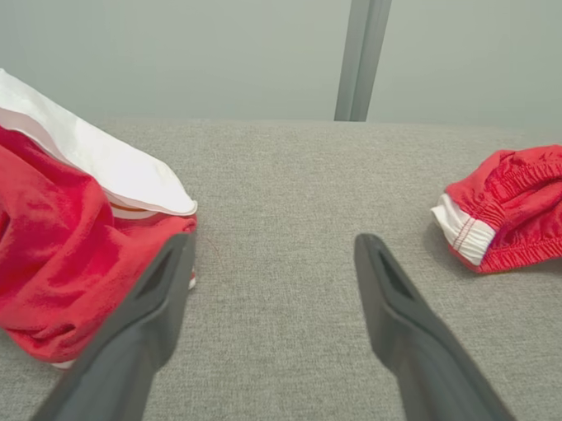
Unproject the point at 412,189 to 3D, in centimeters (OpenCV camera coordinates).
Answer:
(10.8, -1.8, 33.8)

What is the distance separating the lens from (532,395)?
19.8cm

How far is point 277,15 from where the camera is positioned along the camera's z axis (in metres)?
0.688

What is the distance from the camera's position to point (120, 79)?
28.30 inches

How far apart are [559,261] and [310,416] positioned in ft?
0.674

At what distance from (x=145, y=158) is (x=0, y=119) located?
3.64 inches

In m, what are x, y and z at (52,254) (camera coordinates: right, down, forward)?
(-0.111, 0.022, 0.190)

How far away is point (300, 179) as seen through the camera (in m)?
0.340

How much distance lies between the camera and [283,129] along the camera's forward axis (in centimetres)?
44.6

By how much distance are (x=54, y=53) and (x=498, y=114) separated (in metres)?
0.857

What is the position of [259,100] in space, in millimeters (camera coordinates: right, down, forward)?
(-39, -207, 767)

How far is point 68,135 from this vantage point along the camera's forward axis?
0.232 metres

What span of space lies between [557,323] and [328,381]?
0.142 meters

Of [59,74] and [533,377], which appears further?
[59,74]

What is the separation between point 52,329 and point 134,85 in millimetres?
646

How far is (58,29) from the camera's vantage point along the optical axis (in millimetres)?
662

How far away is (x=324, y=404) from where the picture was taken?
185 mm

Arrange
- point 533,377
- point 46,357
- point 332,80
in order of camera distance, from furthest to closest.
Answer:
point 332,80 > point 533,377 > point 46,357

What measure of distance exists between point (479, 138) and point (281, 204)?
0.917 feet

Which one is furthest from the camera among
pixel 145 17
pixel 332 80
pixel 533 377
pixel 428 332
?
pixel 332 80

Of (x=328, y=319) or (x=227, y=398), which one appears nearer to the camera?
(x=227, y=398)

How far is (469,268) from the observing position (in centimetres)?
26.2

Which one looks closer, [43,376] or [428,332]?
[428,332]
